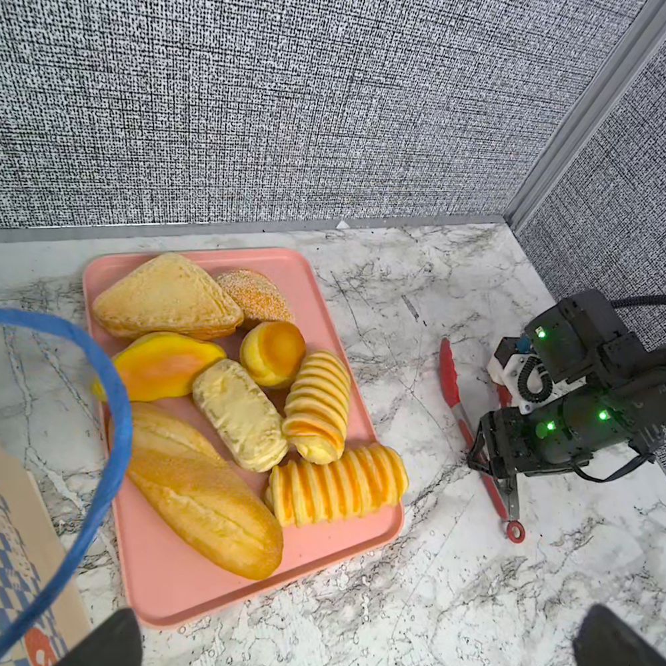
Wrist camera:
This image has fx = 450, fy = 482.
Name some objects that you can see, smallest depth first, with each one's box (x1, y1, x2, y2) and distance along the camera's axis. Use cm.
- yellow glazed bread: [128, 403, 283, 580], 37.4 cm
- pink tray: [83, 248, 404, 629], 37.8 cm
- yellow glazed bread: [192, 359, 288, 472], 41.1 cm
- yellow glazed bread: [283, 350, 351, 465], 41.6 cm
- yellow glazed bread: [264, 444, 408, 526], 43.6 cm
- yellow glazed bread: [239, 321, 306, 388], 44.7 cm
- yellow glazed bread: [91, 253, 243, 340], 45.1 cm
- yellow glazed bread: [216, 269, 295, 323], 48.8 cm

